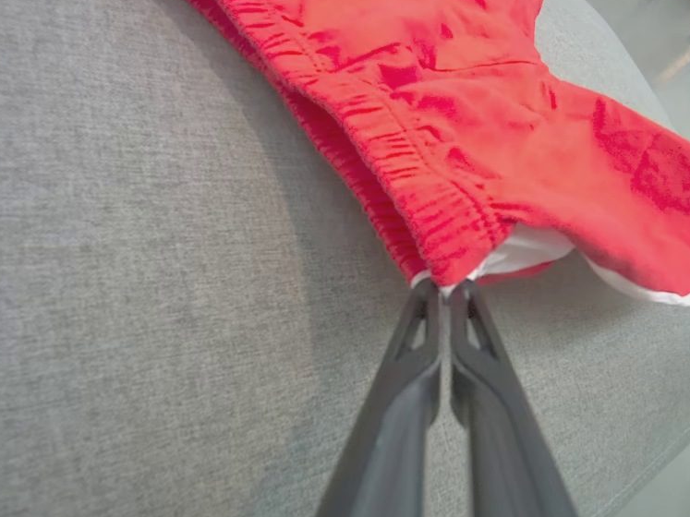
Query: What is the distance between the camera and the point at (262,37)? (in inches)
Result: 6 inches
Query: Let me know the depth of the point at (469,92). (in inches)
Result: 7 inches
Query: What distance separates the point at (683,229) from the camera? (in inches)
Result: 8 inches
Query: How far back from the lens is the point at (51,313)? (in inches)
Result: 5 inches
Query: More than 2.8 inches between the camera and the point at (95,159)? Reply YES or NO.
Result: YES
